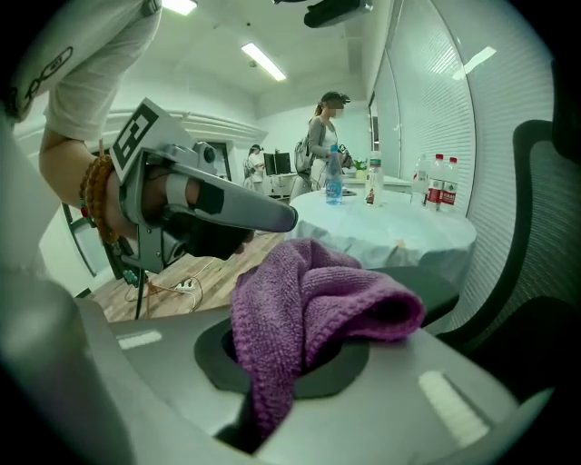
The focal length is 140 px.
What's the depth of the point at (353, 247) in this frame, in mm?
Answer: 285 mm or so.
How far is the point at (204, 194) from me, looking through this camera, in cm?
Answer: It's roughly 8.6 cm from the lens.
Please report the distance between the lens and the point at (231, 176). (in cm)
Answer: The depth is 379.2 cm.
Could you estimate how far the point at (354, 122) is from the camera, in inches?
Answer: Approximately 107.0 in.
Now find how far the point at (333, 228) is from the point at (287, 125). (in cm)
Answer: It comes to 423.9 cm.
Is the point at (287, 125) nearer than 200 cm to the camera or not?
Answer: no
